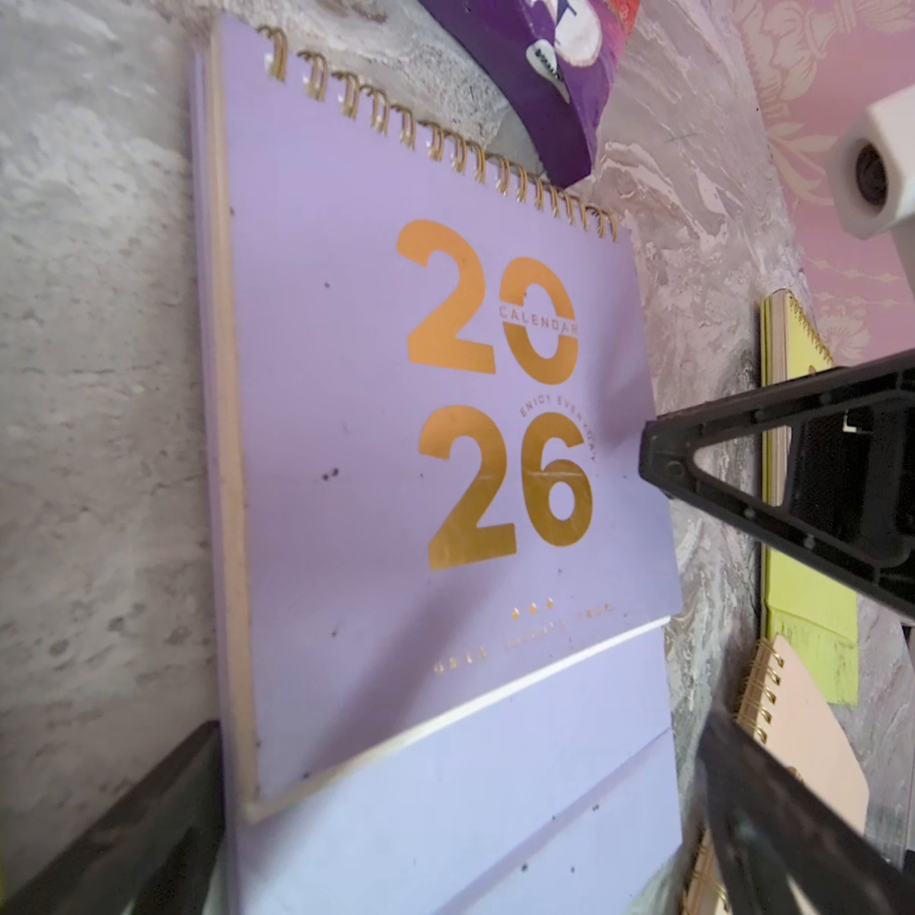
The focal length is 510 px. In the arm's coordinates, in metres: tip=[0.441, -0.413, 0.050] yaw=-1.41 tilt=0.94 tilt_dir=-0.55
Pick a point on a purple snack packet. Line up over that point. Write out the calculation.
Purple snack packet: at (547, 46)
Going straight down, the gripper lands at: (413, 718)
Gap right in the image ≈ 0.037 m
Gap up in the image ≈ 0.172 m
Image right, in the arm's axes = (cos(yaw), sin(yaw)) = (cos(-1.41), sin(-1.41)) = (0.160, -0.987)
Image up, in the arm's axes = (-sin(yaw), cos(yaw)) = (0.987, 0.160)
Move = gap right × image right + gap up × image up = 0.037 × (0.160, -0.987) + 0.172 × (0.987, 0.160) = (0.176, -0.009) m
Target = tip + move = (0.441, -0.413) + (0.176, -0.009) = (0.617, -0.422) m
Distance to move = √(0.176² + (-0.009)²) = 0.176 m
Lined up to begin with (within 0.02 m)? 0.176 ≥ 0.02, so no
